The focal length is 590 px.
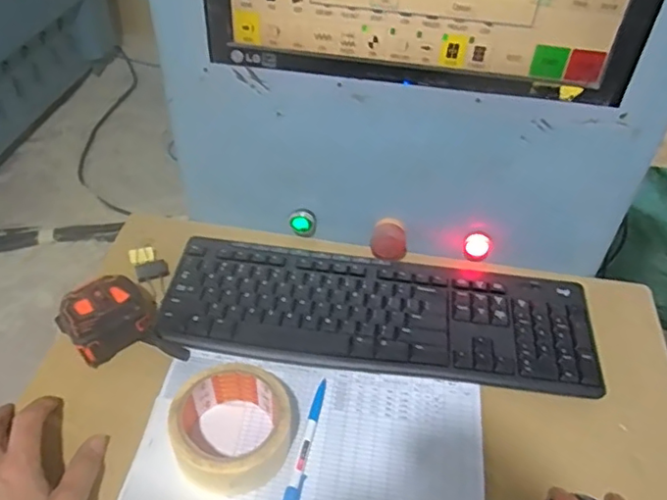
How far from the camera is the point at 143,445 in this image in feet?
1.673

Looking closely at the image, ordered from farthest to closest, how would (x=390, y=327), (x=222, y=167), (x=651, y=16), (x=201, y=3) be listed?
(x=222, y=167) > (x=390, y=327) > (x=201, y=3) > (x=651, y=16)

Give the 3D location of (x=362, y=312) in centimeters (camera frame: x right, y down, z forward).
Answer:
(3.0, 6.4, 60.1)

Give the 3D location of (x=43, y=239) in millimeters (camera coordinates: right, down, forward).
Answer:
(-1139, -40, 2316)

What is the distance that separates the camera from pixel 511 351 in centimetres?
57.4

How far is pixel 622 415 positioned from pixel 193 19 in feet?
1.796

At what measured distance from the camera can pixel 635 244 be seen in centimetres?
172.6

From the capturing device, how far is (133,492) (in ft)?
1.562

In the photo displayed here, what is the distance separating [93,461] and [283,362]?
0.184 metres

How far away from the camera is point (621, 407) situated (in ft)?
1.841

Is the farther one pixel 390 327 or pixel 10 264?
pixel 10 264

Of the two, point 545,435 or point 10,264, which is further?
point 10,264

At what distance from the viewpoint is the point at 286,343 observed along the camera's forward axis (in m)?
0.577

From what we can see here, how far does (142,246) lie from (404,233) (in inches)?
11.77

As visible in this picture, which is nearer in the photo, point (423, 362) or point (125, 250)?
point (423, 362)

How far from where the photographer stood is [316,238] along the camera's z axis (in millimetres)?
691

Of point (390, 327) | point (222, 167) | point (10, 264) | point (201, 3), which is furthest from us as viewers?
point (10, 264)

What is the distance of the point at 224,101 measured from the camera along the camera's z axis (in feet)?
1.949

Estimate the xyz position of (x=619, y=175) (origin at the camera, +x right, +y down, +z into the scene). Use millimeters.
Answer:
(284, -75, 583)

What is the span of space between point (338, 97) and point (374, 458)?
0.339 metres

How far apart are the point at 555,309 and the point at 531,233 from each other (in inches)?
3.43

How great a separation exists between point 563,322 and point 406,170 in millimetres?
228

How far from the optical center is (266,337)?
0.578m
